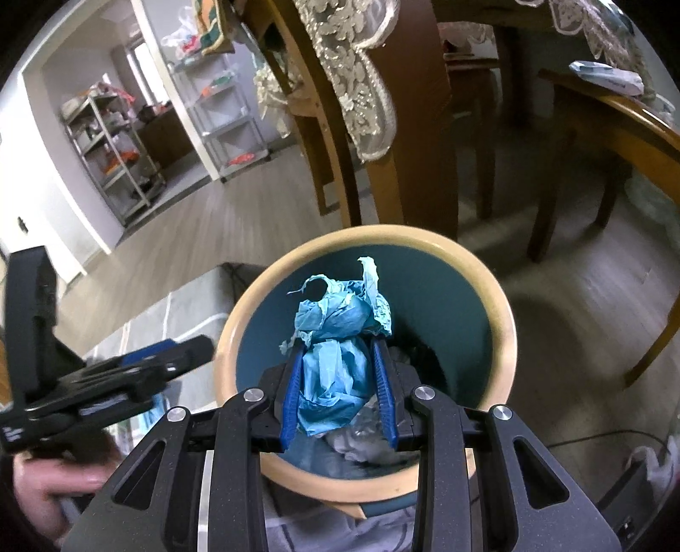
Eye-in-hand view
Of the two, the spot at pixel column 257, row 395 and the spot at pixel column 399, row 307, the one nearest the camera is the spot at pixel column 257, row 395.
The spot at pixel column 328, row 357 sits 11 centimetres from the camera.
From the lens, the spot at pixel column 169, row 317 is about 33 centimetres away.
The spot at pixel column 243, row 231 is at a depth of 91 centimetres.
